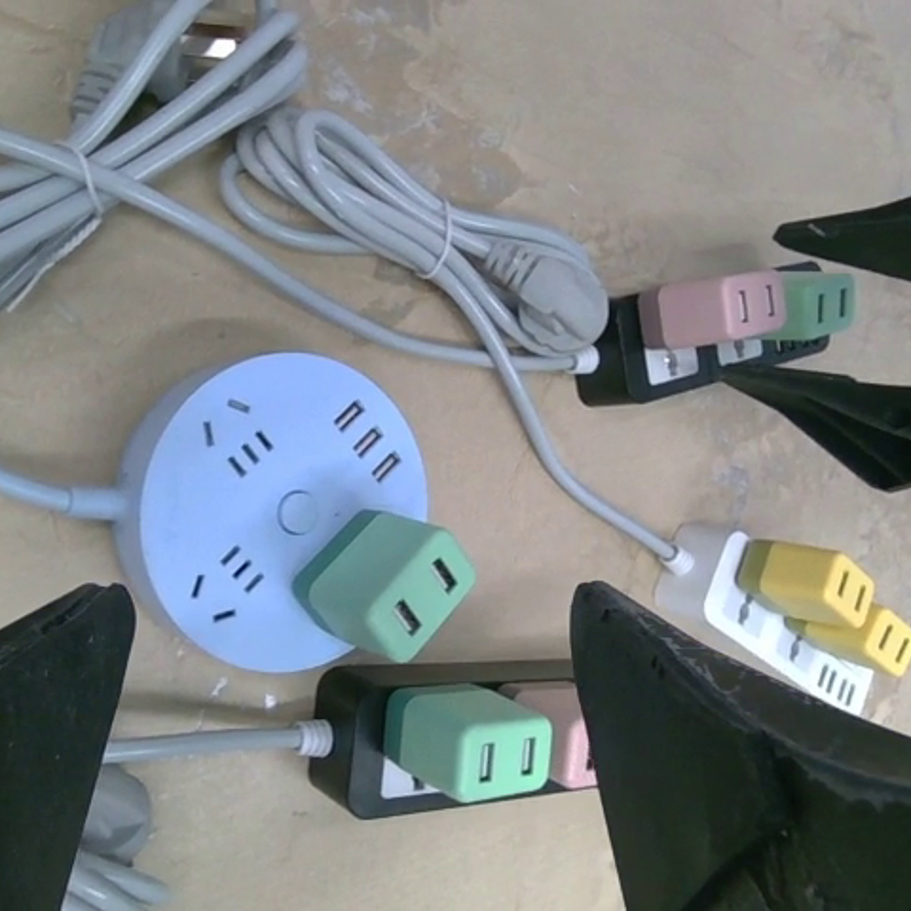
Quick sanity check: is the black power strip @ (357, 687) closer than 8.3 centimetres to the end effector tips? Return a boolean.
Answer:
False
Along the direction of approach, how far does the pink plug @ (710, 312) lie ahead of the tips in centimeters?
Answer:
18.5 centimetres.
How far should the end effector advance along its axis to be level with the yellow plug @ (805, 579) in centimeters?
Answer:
12.7 centimetres.
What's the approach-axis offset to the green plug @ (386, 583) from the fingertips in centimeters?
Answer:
5.6 centimetres.
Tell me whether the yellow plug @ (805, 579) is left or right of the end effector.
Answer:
Right.
